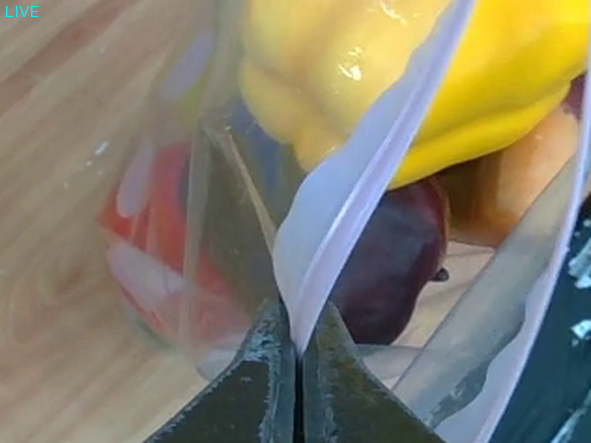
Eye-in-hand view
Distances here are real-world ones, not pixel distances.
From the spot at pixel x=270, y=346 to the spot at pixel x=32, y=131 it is 34 centimeters.
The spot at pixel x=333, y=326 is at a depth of 12 centimeters.
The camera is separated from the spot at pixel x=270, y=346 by 11 centimeters.
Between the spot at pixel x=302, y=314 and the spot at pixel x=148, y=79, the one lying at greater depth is the spot at pixel x=148, y=79.
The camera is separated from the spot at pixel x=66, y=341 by 40 centimeters.
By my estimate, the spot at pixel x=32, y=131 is 42 centimeters from the camera.
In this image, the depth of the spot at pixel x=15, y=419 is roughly 39 centimeters.
